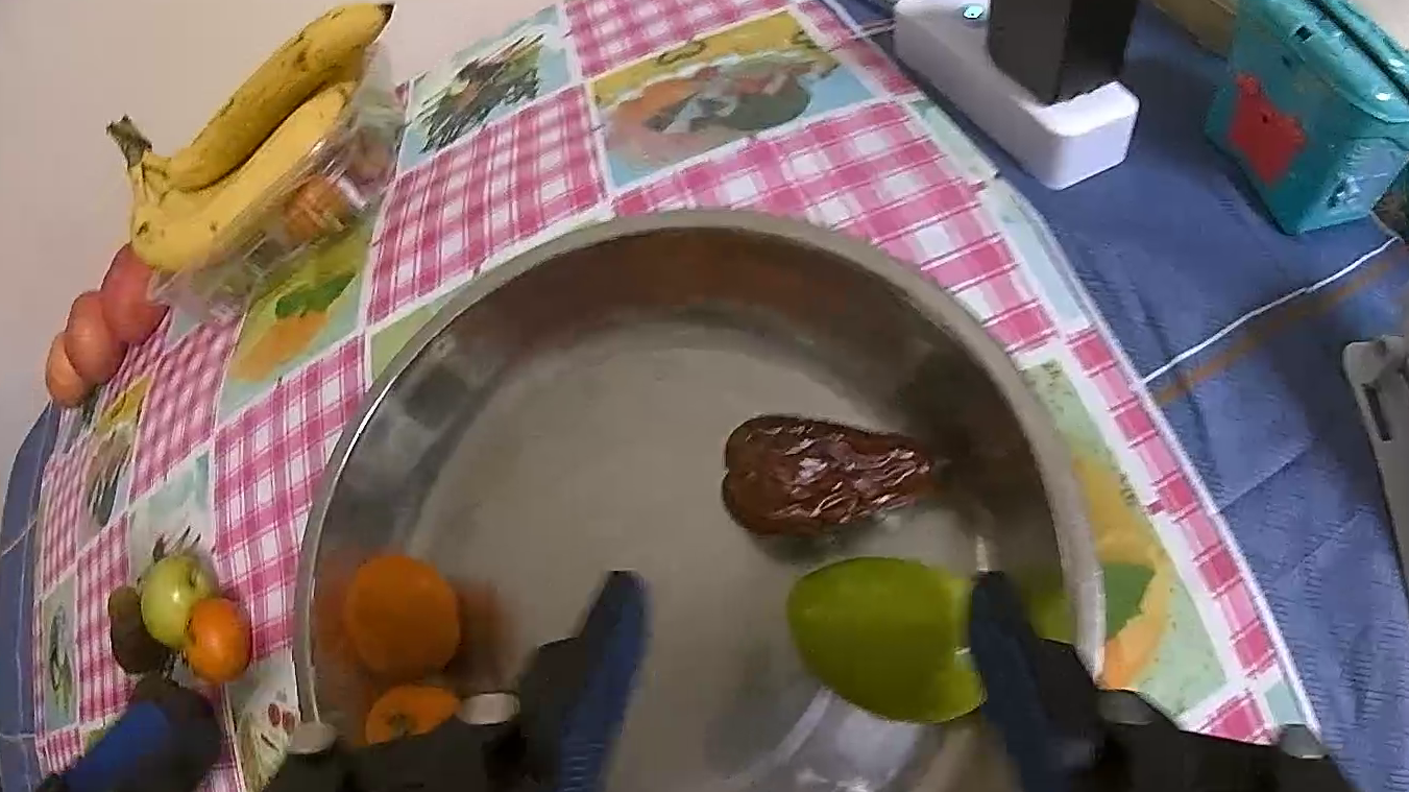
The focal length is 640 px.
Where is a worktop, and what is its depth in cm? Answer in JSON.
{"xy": [701, 48], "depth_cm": 29.2}
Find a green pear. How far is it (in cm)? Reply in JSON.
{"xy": [878, 643], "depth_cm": 13.5}
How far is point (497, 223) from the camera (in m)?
0.24
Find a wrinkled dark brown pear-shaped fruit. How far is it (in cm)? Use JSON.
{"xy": [821, 476], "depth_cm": 15.9}
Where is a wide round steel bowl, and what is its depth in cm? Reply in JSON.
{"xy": [471, 372], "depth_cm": 19.9}
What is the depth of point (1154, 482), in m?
0.17
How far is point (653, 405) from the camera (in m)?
0.20
